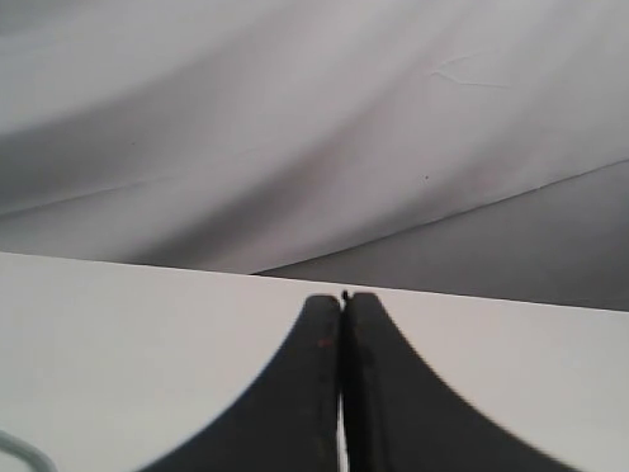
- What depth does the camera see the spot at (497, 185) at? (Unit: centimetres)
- approx. 95.3 cm
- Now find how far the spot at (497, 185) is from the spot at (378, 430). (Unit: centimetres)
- approx. 92.9 cm
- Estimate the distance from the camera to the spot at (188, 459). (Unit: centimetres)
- approx. 6.5 cm
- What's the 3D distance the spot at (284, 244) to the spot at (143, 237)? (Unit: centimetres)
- approx. 21.0 cm
